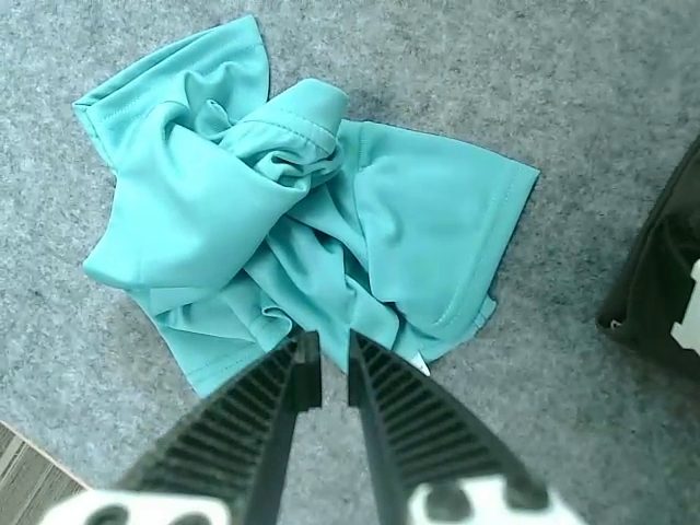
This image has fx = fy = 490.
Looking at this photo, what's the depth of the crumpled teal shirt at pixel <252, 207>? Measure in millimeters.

Around 216 millimeters

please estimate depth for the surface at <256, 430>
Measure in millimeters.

Around 95 millimeters

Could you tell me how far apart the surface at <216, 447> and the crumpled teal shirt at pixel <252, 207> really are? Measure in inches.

Around 5.5 inches

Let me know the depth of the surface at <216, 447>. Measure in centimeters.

Around 9.0 centimeters

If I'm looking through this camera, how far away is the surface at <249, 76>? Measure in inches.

Around 11.3 inches

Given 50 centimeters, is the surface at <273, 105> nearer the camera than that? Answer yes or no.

Yes

